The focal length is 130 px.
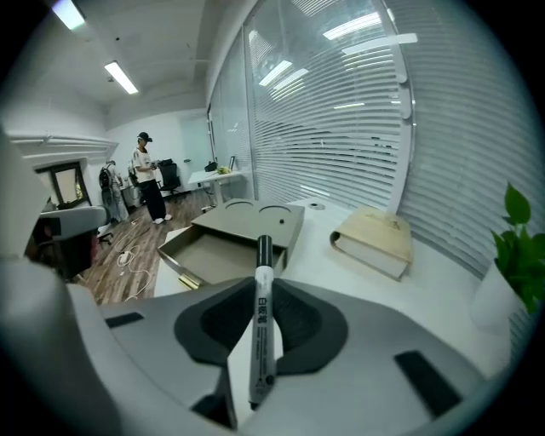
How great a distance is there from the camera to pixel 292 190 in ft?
2.462

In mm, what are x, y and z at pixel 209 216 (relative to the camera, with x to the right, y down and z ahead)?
(-145, -1, 310)

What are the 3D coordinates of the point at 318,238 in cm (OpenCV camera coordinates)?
(12.9, 5.1, 29.7)

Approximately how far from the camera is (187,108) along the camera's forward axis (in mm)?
2642

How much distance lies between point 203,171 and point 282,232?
220.8cm

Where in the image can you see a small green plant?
[519,248]

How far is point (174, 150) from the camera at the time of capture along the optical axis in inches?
115.17

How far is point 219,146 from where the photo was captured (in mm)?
2380

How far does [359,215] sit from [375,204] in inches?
5.53

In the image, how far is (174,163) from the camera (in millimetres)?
2960

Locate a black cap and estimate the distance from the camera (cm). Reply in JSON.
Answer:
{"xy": [265, 250], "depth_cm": 12.5}

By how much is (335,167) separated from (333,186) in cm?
7.8

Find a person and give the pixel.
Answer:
(147,177)

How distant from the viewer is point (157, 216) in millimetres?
2004

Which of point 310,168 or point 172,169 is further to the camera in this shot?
point 172,169

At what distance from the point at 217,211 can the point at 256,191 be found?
94.0cm

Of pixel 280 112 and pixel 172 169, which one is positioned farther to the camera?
pixel 172 169

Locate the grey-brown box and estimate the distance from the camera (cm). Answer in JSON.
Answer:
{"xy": [248, 224], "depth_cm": 27.1}

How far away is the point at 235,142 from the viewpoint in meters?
1.432

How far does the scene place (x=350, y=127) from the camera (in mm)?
346

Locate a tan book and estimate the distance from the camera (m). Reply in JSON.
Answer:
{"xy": [375, 240], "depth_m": 0.200}

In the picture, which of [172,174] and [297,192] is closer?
[297,192]
